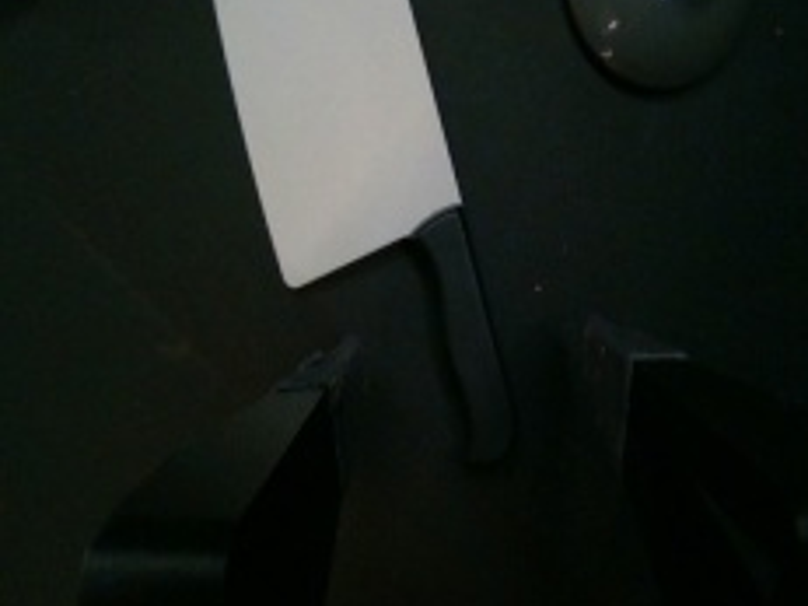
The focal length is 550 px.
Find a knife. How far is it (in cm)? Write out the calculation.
Position in the image: (365, 131)
Endpoints: (257, 174), (439, 125)
Size in pixels = √((439 - 257)² + (174 - 125)²) = 188 px
True size ≈ 5.3 cm
Depth = focal length × true size / size in pixels = 550 × 5.3 / 188 = 15.5 cm
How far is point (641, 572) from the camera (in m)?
0.160
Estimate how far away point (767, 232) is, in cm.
15.7
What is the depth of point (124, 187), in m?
0.158
